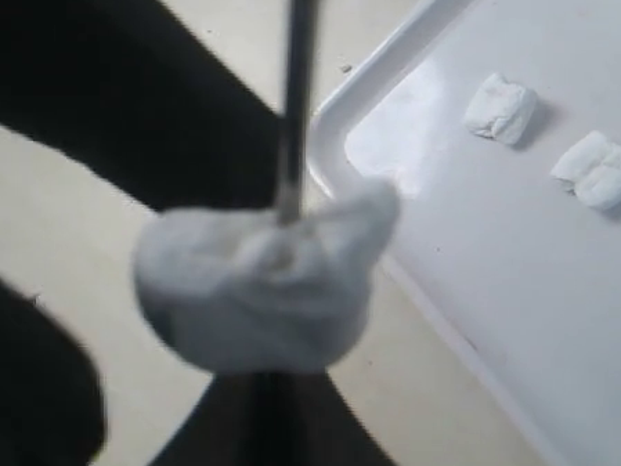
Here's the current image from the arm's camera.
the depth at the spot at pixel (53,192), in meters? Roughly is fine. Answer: 0.42 m
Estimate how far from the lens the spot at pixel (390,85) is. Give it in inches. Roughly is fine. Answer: 13 in
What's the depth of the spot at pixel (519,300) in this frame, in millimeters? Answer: 289 mm
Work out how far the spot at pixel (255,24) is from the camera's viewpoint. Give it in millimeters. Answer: 377 mm
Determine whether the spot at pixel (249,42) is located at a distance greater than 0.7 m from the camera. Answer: No
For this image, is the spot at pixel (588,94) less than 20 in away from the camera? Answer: Yes
